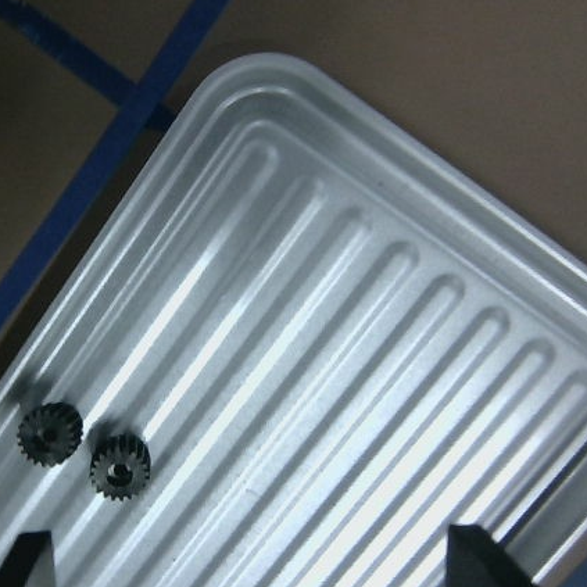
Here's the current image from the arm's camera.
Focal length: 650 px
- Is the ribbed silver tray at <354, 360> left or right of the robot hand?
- Right.
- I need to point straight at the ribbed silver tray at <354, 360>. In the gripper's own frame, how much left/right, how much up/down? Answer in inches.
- 1.7in to the right, 1.3in up.
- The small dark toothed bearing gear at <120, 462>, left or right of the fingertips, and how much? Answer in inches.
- 1.6in to the left.
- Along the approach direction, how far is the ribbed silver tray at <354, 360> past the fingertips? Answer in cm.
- 7.6cm.
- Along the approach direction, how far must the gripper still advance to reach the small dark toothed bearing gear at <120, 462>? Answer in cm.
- 7.0cm.
